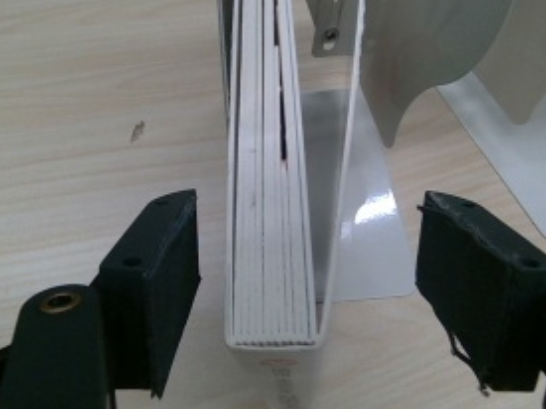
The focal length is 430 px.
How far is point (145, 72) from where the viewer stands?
0.909ft

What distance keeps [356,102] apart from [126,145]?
5.65 inches

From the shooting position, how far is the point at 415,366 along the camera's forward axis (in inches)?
7.57

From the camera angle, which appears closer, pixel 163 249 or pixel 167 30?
pixel 163 249

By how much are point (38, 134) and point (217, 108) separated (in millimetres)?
104

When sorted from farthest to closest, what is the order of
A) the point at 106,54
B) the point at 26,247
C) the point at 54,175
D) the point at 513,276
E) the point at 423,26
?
1. the point at 106,54
2. the point at 54,175
3. the point at 26,247
4. the point at 423,26
5. the point at 513,276

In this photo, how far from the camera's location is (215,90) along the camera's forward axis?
273mm

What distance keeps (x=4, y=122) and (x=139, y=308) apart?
23.2 cm

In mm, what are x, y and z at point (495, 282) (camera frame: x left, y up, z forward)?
(-40, -14, 76)

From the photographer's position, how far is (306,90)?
10.92 inches

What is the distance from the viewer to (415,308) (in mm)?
206

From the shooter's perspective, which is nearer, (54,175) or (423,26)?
(423,26)

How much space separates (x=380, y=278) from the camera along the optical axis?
0.213 metres

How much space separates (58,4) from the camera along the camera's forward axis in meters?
0.307

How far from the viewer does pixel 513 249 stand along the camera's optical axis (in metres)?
0.077

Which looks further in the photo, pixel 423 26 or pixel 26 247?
pixel 26 247

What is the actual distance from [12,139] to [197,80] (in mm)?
113

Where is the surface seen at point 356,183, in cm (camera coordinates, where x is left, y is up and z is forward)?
(-4.7, 1.2, 24.1)

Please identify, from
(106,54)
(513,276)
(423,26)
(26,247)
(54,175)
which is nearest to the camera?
(513,276)

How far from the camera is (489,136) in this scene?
10.53 inches

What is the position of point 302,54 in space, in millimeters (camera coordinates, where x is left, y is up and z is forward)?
(-20, 103, 295)

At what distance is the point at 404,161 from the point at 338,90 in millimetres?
65

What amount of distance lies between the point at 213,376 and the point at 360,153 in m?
0.146
